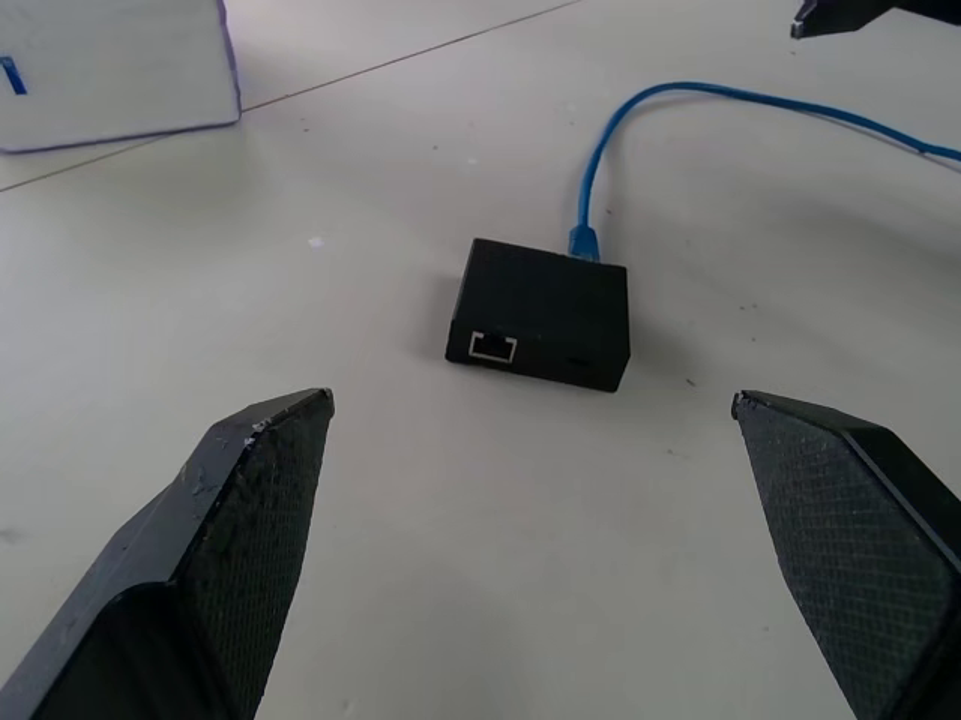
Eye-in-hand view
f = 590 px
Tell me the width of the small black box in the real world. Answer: 0.052 m wide.
